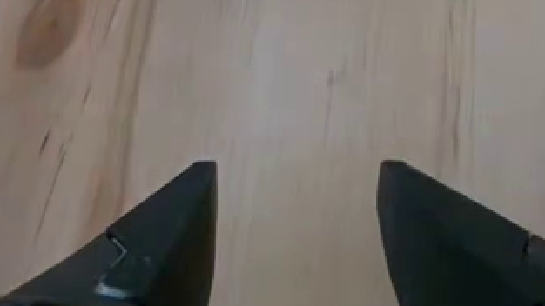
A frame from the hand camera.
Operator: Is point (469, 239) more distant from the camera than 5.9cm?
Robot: Yep
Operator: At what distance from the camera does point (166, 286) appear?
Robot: Maybe 6.5cm.
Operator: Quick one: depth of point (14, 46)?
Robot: Around 16.2cm.
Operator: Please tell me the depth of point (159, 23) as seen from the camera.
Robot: Around 16.1cm.
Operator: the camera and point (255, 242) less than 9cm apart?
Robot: Nope
